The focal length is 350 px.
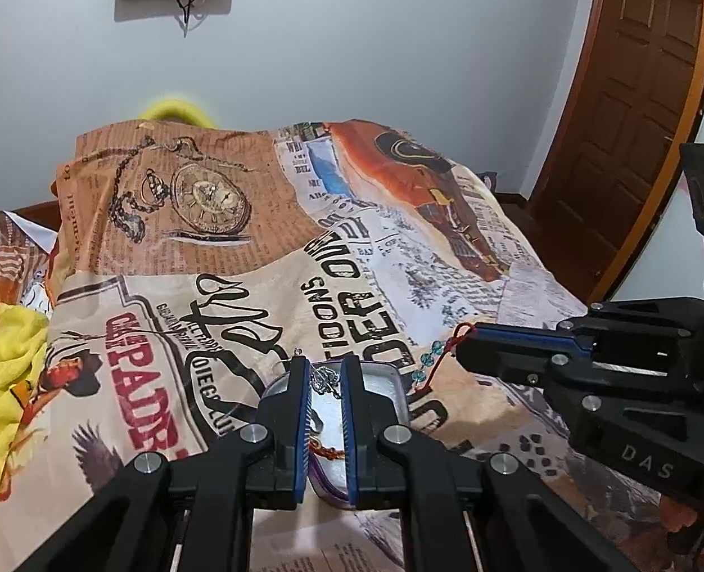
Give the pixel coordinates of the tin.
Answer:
[383, 388]

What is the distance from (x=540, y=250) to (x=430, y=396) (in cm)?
184.6

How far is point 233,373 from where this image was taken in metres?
0.241

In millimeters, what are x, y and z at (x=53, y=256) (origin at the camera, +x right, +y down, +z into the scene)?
(-477, -46, 399)

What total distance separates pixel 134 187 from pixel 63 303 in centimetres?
18.0

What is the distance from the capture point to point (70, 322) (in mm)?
283

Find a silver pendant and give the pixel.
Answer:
(324, 381)

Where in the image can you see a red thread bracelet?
(440, 360)

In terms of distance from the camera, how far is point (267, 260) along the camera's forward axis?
446 millimetres

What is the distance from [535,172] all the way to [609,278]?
1.166 meters

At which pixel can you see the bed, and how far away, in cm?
(507, 267), 45.7 cm

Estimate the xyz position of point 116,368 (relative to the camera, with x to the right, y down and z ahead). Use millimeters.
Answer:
(-174, 63, 208)

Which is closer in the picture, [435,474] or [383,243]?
[435,474]

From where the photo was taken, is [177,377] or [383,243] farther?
[383,243]

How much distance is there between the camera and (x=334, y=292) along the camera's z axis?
1.047ft

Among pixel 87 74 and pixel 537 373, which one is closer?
pixel 537 373

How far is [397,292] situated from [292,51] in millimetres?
1153

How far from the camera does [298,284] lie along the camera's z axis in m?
0.332

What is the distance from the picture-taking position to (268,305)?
0.337 metres

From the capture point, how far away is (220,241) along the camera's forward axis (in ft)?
1.451

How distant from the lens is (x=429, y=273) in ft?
1.138
